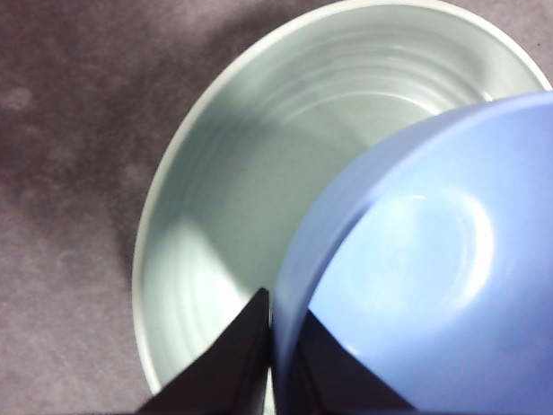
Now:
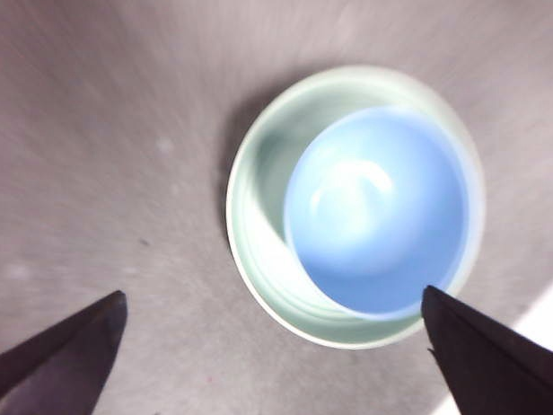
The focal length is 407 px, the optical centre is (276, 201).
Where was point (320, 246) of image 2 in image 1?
hidden
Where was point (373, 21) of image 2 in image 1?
out of view
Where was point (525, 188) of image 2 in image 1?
out of view
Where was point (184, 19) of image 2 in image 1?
out of view
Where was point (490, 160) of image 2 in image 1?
out of view
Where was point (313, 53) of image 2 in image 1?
out of view
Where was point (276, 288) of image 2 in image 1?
hidden
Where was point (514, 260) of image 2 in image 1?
out of view
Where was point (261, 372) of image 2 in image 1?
out of view
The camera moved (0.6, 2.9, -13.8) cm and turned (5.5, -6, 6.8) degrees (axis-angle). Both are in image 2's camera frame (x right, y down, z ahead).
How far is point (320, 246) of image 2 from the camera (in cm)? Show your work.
Same point in image 1: hidden, so can't triangulate
Depth by eye ≈ 29.9 cm
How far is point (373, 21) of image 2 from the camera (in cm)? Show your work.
Same point in image 1: out of view, so can't triangulate
Depth by eye ≈ 31.3 cm
